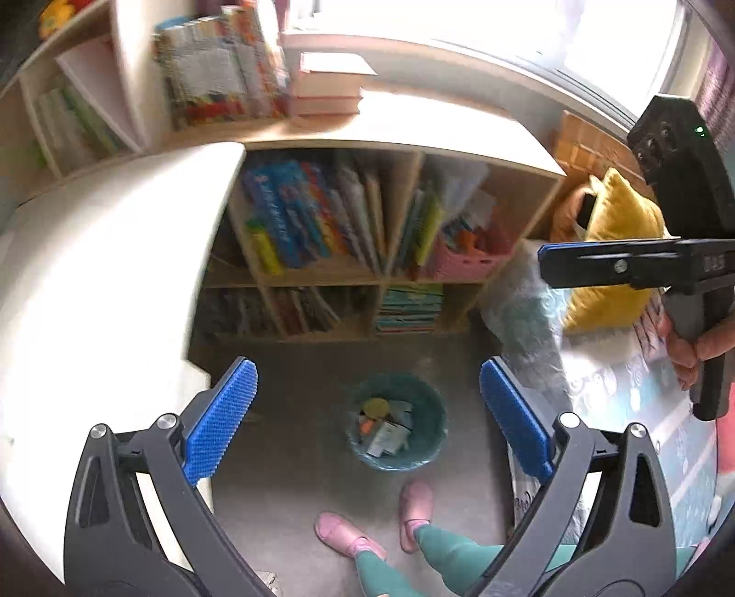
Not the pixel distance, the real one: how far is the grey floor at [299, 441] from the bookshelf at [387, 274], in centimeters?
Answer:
58.5 cm
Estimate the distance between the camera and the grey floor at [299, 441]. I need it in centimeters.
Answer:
76.9 cm
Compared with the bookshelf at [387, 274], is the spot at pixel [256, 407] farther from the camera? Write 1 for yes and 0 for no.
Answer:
1
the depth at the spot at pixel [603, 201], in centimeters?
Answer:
44.2 cm
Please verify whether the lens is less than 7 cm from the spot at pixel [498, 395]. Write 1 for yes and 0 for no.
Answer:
0
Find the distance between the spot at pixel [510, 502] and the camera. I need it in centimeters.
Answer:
68.8 cm
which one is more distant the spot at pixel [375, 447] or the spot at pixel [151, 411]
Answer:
the spot at pixel [375, 447]
